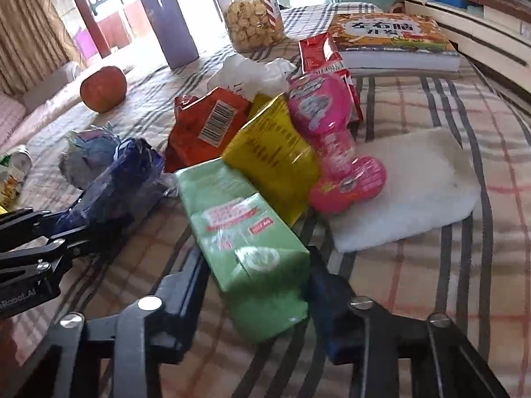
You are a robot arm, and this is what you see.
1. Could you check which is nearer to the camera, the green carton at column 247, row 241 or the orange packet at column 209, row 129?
The green carton.
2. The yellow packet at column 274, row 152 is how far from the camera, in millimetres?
Approximately 130 mm.
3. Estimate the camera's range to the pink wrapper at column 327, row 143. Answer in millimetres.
Approximately 127 mm.
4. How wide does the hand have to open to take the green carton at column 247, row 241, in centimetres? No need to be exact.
Approximately 3 cm.
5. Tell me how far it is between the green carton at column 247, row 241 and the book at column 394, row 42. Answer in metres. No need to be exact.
Approximately 0.28 m.
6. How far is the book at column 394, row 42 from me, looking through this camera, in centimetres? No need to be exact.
Approximately 24 cm.
